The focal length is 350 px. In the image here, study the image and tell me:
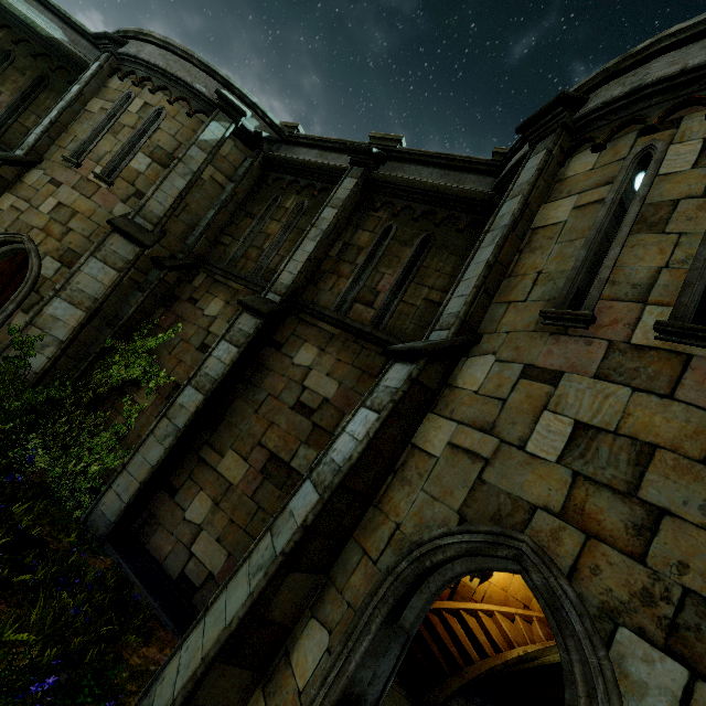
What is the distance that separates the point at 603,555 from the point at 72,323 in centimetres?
1005

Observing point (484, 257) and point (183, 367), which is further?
point (183, 367)

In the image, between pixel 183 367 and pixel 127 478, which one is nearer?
pixel 127 478

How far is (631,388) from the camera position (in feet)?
10.2

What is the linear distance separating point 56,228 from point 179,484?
7.05 metres

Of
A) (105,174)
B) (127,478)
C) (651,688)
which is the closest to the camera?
(651,688)

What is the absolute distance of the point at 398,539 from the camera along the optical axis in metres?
3.65

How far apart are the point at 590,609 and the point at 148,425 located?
804cm

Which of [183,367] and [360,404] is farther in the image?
[183,367]

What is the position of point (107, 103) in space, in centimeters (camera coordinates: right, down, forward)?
(-668, -680, 961)

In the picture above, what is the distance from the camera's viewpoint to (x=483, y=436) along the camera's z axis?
368cm

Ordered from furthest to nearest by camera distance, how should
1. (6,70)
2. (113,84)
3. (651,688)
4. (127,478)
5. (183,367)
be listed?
1. (6,70)
2. (113,84)
3. (183,367)
4. (127,478)
5. (651,688)

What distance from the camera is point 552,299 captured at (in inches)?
161

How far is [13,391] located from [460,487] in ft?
29.2

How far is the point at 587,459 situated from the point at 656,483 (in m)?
0.46

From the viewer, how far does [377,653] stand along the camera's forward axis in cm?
330

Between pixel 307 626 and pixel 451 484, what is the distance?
223cm

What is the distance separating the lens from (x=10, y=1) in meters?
10.3

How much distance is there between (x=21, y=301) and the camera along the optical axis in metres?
8.16

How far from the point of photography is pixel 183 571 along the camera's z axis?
605 cm

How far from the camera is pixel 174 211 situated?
940 cm

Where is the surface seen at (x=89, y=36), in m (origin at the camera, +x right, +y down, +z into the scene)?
(-8.21, -9.86, 11.02)

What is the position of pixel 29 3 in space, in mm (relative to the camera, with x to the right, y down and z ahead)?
(-9688, -10447, 10562)
